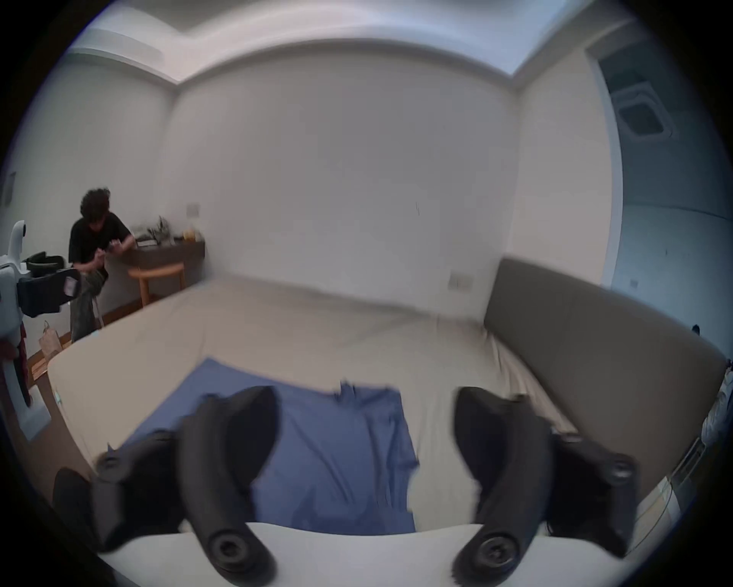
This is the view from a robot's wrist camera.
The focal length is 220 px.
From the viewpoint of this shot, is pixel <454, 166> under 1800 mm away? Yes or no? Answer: yes
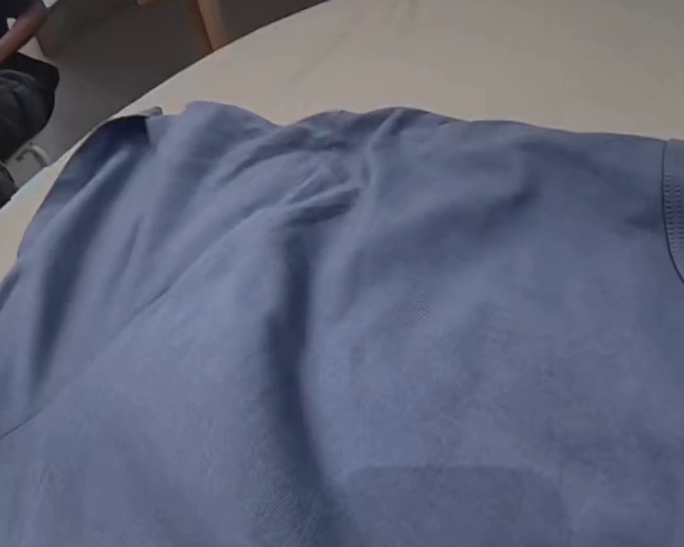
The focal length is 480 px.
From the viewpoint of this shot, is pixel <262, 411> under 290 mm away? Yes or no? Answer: yes
